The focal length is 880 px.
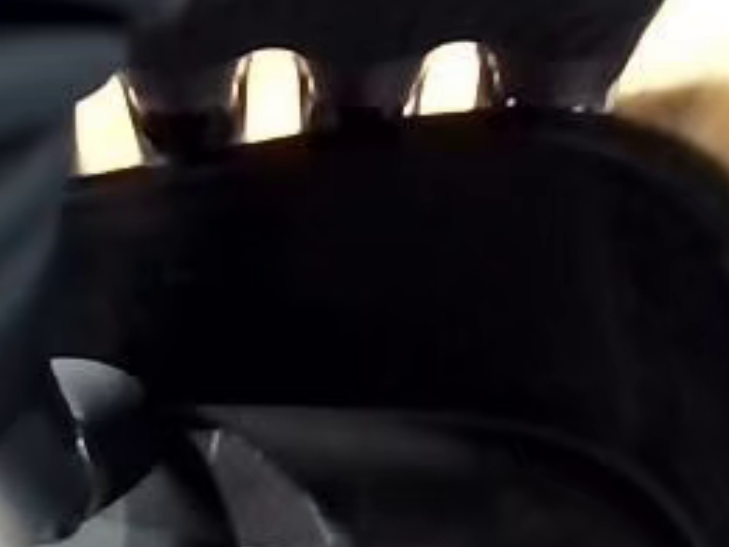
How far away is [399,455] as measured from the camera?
117 millimetres

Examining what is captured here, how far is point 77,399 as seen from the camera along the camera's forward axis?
115 mm

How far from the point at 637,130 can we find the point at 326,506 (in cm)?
6.3

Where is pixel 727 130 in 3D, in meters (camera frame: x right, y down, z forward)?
(0.047, -0.017, 0.126)

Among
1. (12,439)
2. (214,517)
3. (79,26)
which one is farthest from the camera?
(214,517)

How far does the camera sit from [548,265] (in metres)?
0.101

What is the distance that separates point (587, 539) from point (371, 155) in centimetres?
5.0

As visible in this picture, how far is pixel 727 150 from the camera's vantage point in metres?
0.127

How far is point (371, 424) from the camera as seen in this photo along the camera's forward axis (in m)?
0.119

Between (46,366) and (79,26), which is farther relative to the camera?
(46,366)

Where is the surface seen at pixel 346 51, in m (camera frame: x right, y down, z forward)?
(-0.002, -0.020, 0.089)

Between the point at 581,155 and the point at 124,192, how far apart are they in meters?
0.054

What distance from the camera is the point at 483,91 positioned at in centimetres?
10.0

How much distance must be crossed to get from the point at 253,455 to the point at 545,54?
0.066 metres

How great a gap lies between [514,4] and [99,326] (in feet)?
0.229

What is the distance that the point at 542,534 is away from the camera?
0.340 ft

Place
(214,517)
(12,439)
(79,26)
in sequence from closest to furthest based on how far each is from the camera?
(79,26) < (12,439) < (214,517)

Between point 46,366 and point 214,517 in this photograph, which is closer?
point 46,366

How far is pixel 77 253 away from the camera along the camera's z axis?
0.384 ft

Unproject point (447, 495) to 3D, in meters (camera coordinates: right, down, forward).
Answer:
(0.011, 0.029, 0.113)

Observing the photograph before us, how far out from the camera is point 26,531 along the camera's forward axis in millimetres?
96

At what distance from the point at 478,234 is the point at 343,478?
0.132ft
